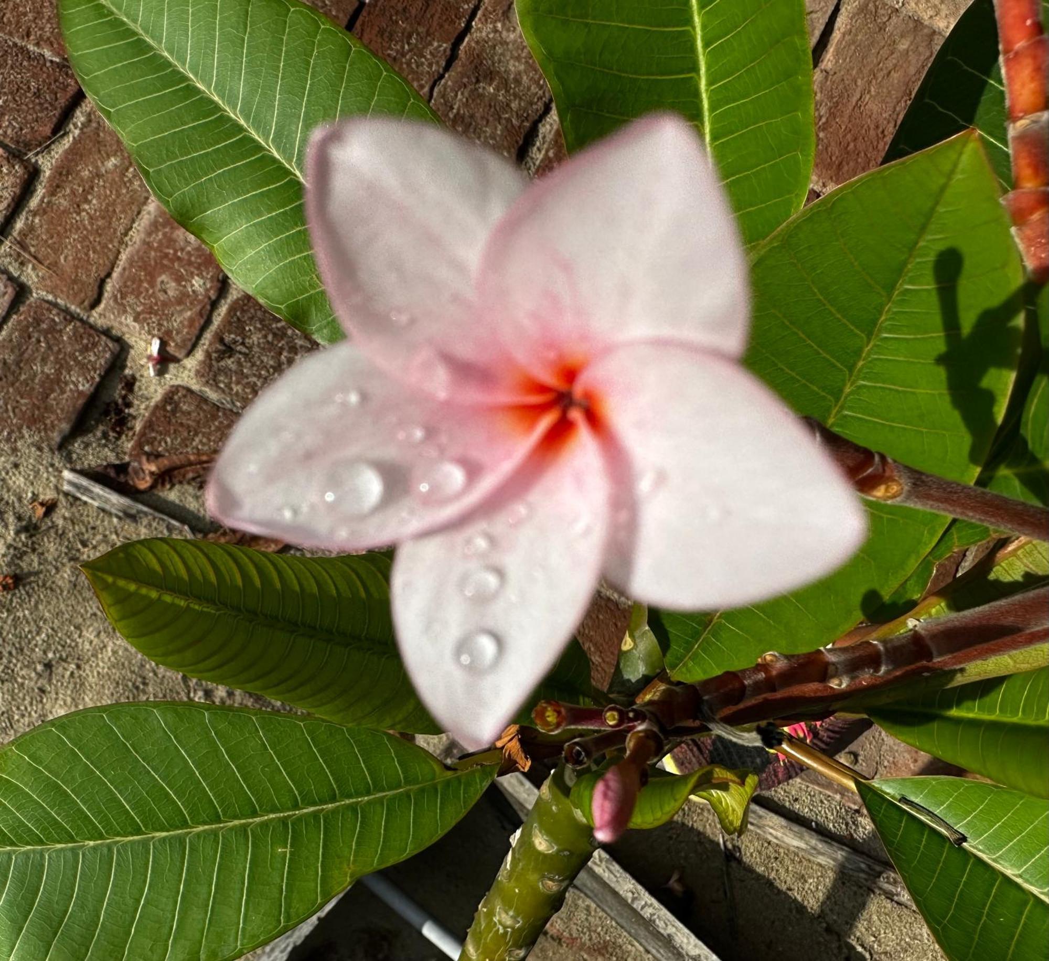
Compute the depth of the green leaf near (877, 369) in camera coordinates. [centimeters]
39.9
